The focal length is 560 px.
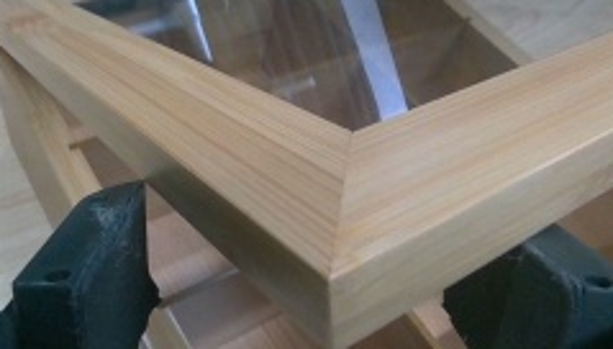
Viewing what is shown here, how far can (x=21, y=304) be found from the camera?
6.7 cm

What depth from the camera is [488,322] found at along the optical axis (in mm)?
90

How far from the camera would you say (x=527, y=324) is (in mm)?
81

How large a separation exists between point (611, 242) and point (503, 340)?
0.216m

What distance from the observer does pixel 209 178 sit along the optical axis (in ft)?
0.268

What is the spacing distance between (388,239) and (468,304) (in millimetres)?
35

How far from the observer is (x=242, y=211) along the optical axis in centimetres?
7.5

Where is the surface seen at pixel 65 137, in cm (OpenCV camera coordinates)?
(-8.5, -1.3, 19.0)

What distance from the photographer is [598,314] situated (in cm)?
7.3

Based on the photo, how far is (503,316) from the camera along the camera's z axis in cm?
8.6

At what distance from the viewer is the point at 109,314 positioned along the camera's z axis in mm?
77

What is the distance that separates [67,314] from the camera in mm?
67

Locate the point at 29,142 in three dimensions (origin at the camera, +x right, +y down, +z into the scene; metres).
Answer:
(-0.111, -0.013, 0.214)

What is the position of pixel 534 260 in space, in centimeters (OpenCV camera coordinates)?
(3.1, 1.2, 8.0)
